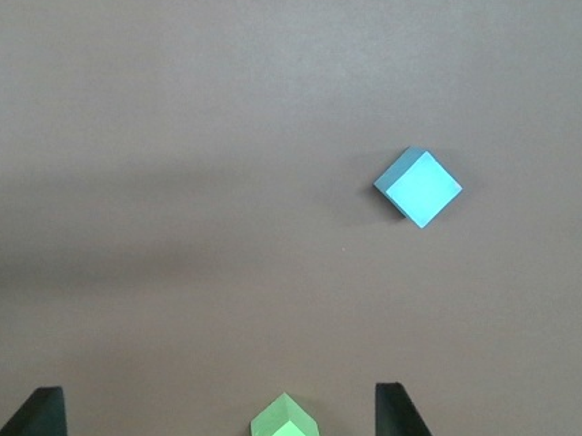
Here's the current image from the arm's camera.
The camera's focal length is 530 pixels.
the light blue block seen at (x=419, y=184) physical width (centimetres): 7.4
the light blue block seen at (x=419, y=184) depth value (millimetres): 555
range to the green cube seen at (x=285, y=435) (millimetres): 609
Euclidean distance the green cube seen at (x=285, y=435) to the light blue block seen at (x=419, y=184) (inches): 12.8
